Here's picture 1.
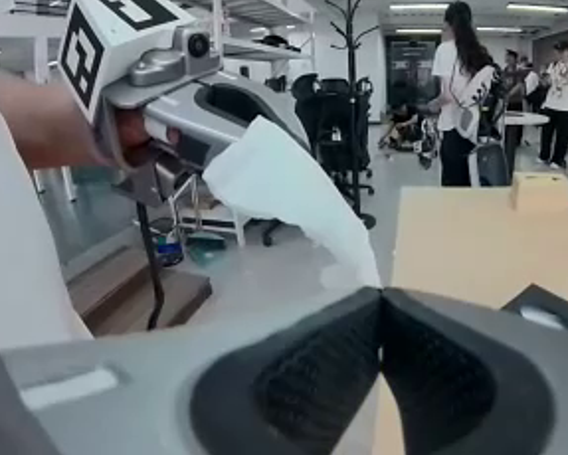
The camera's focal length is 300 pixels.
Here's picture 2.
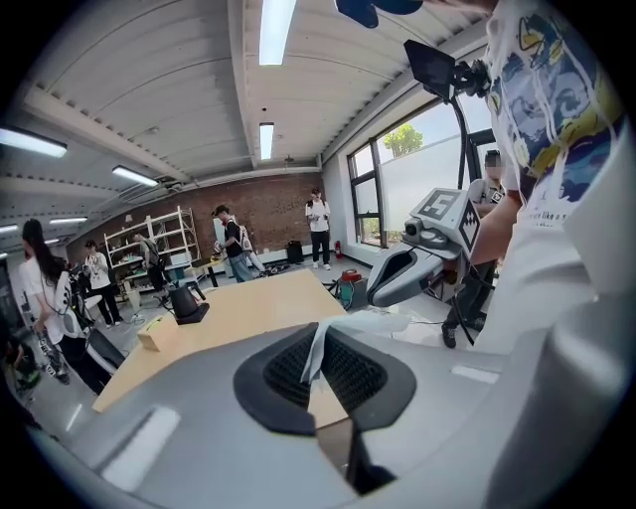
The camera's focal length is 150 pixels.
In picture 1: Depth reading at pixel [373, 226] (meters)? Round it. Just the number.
2.29
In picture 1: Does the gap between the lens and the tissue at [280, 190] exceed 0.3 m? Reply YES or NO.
NO
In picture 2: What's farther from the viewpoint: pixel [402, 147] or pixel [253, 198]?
pixel [253, 198]
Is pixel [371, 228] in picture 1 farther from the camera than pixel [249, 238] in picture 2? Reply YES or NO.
NO
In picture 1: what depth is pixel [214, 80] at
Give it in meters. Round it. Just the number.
0.21
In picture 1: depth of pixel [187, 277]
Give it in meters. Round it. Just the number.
1.85
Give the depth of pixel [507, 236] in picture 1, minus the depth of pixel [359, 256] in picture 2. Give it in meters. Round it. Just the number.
-2.74
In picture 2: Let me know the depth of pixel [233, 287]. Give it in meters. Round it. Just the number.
1.00
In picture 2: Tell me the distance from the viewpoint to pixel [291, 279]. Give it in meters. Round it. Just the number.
1.04
